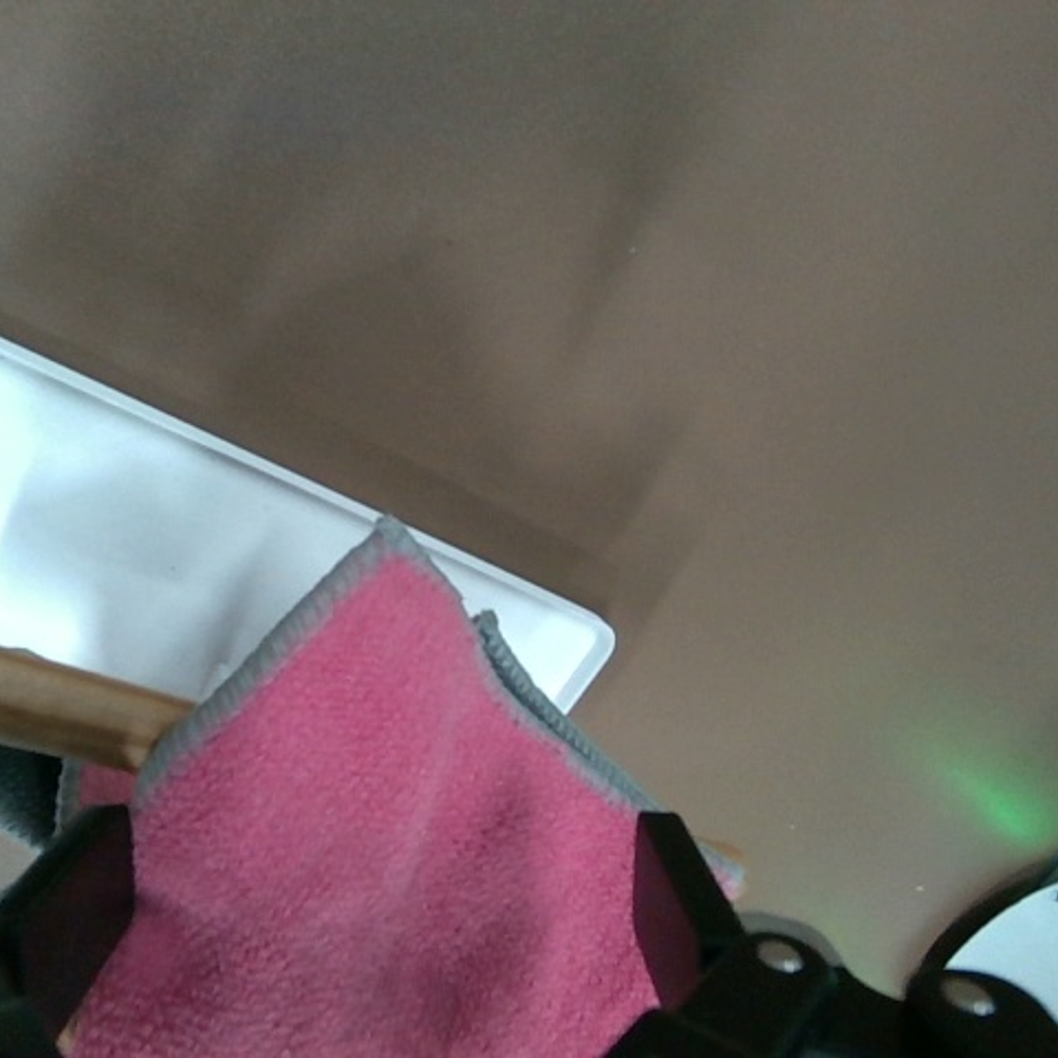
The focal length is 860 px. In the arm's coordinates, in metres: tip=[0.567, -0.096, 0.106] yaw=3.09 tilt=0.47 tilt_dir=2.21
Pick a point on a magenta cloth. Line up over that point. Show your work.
Magenta cloth: pixel (386, 816)
Spot straight below the gripper: (383, 857)
Error right in the picture ≈ 0.002 m
Error up in the picture ≈ 0.006 m
Picture right, in the arm's axes = (cos(yaw), sin(yaw)) = (cos(3.09), sin(3.09)) = (-0.999, 0.052)
Picture up, in the arm's axes = (-sin(yaw), cos(yaw)) = (-0.052, -0.999)
Move = error right · picture right + error up · picture up = 0.002 · (-0.999, 0.052) + 0.006 · (-0.052, -0.999) = (-0.002, -0.006) m
Goal = tip + move = (0.567, -0.096) + (-0.002, -0.006) = (0.565, -0.102) m
Length of the move = √((-0.002)² + (-0.006)²) = 0.006 m
Lined up before the move (within 0.02 m)? 0.006 < 0.02, so yes
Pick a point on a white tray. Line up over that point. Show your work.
White tray: pixel (60, 483)
Spot straight below the gripper: (383, 857)
Error right in the picture ≈ -0.056 m
Error up in the picture ≈ 0.046 m
Picture right, in the arm's axes = (cos(yaw), sin(yaw)) = (cos(3.09), sin(3.09)) = (-0.999, 0.052)
Picture up, in the arm's axes = (-sin(yaw), cos(yaw)) = (-0.052, -0.999)
Move = error right · picture right + error up · picture up = -0.056 · (-0.999, 0.052) + 0.046 · (-0.052, -0.999) = (0.054, -0.049) m
Goal = tip + move = (0.567, -0.096) + (0.054, -0.049) = (0.621, -0.145) m
Length of the move = √(0.054² + (-0.049)²) = 0.073 m
Lined up before the move (within 0.02 m)? 0.073 ≥ 0.02, so no
